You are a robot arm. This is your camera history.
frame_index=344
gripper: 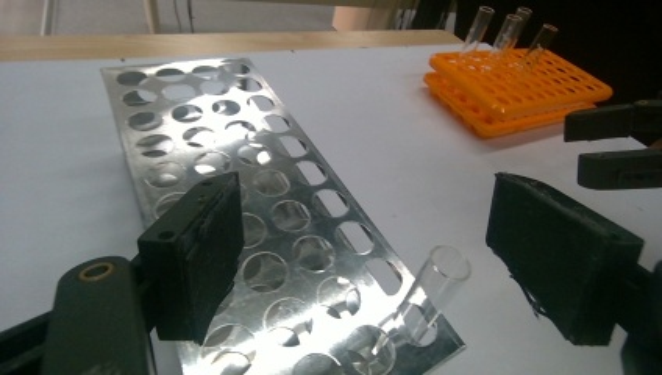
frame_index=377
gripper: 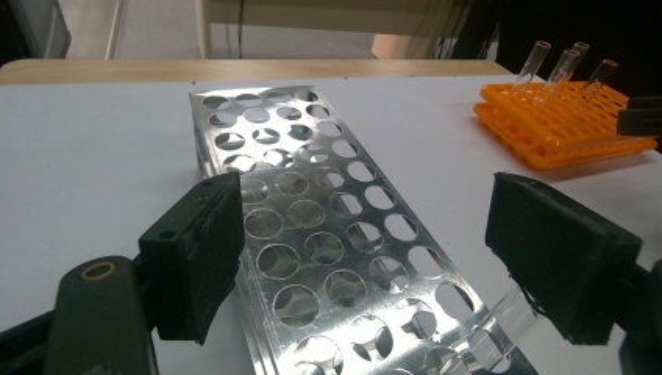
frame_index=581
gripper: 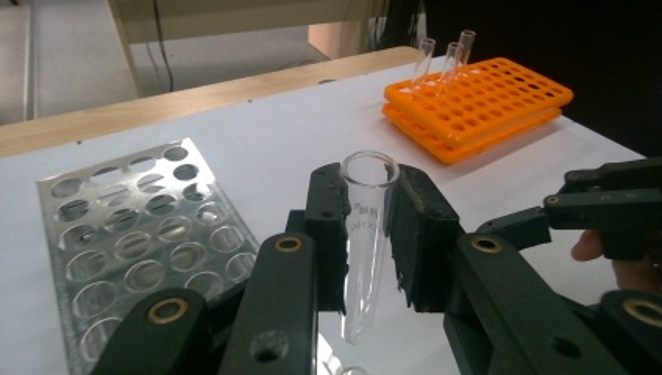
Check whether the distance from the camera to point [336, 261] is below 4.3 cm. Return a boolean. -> False
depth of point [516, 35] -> 108.5 cm.
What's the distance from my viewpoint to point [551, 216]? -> 18.7 cm.
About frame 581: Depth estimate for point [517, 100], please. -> 41.6 cm.
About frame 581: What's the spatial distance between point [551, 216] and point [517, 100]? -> 28.2 cm.
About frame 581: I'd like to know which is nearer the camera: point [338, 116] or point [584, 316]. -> Point [584, 316].
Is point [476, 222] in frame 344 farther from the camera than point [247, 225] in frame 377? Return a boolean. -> True
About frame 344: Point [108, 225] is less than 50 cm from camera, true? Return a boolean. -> True
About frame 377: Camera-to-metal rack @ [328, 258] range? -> 16.1 cm.
